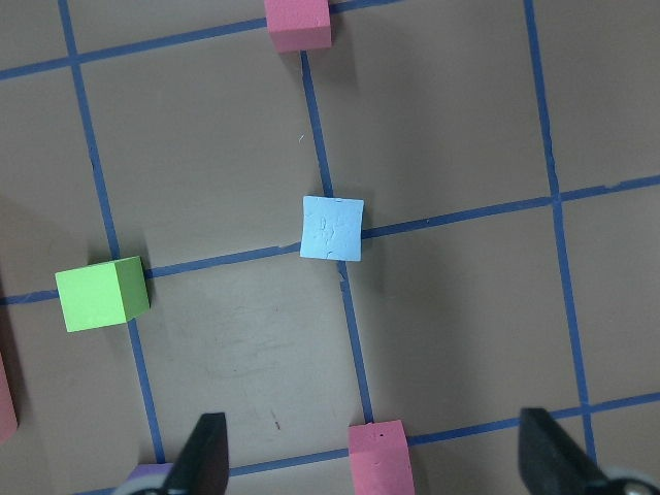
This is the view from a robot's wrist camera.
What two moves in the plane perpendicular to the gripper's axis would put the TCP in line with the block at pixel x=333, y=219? left 1.4cm, up 5.2cm
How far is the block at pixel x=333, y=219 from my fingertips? around 31.8cm
